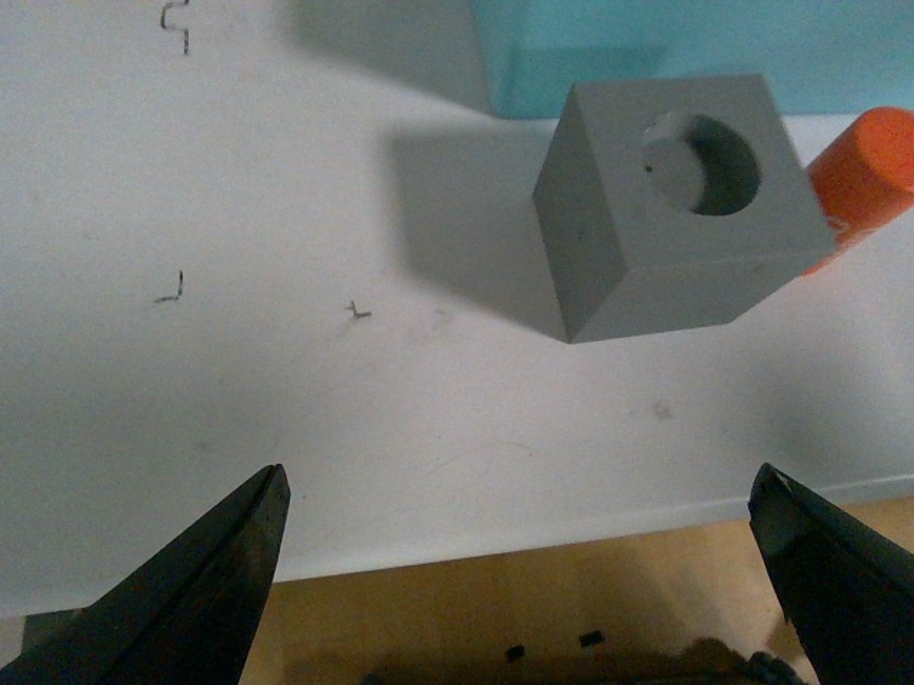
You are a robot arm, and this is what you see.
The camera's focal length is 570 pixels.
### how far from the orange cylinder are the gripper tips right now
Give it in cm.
around 23.2 cm

